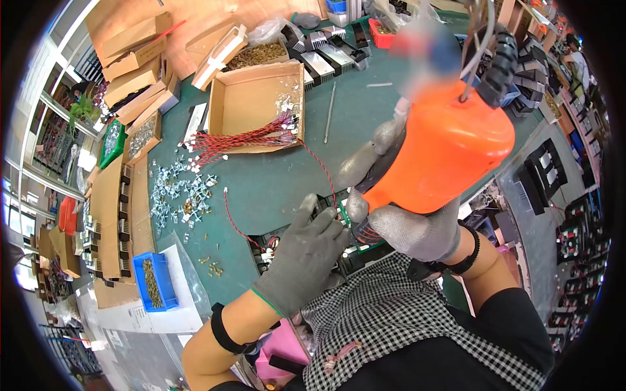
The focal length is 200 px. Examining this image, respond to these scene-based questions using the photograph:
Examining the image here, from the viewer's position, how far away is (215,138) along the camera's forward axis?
40.1 centimetres

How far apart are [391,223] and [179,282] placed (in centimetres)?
48.8

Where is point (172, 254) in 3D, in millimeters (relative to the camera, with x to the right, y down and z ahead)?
(-340, 167, 392)

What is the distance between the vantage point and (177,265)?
382mm

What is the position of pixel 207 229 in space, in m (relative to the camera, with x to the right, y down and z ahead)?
(-0.227, 0.094, 0.399)

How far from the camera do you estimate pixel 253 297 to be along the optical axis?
19.6 centimetres

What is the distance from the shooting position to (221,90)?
16.57 inches

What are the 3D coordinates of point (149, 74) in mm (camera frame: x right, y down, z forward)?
(-484, -340, 385)

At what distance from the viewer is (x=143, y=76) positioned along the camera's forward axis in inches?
14.73

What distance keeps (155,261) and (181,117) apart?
1.446 feet

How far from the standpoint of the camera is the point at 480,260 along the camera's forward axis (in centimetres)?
18.5

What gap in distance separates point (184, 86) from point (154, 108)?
0.15 metres

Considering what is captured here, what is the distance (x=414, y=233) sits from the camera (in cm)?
9.7

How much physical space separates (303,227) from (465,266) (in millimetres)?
225

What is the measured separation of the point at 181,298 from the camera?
353 mm

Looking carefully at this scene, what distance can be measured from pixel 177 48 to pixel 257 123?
57.7 cm

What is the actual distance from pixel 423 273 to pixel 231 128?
469mm

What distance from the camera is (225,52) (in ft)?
1.40
